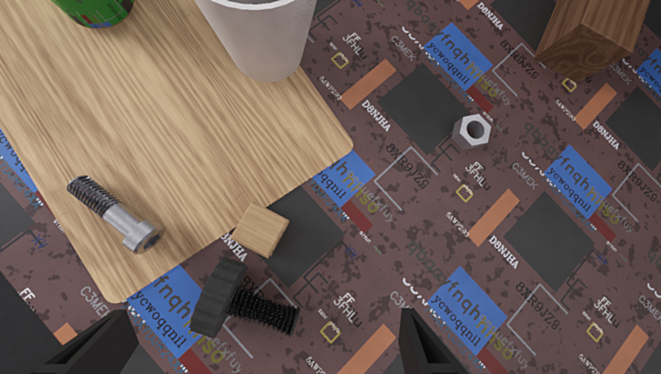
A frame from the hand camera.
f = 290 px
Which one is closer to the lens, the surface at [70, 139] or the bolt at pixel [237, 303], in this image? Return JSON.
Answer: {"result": "bolt at pixel [237, 303]"}
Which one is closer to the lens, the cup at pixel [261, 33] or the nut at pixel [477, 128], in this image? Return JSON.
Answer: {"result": "cup"}
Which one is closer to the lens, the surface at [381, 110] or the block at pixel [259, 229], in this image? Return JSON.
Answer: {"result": "block at pixel [259, 229]"}
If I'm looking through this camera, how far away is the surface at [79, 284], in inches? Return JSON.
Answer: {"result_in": 7.9}
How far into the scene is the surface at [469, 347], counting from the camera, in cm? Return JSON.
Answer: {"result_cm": 22.6}
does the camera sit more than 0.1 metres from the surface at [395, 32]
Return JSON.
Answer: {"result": true}
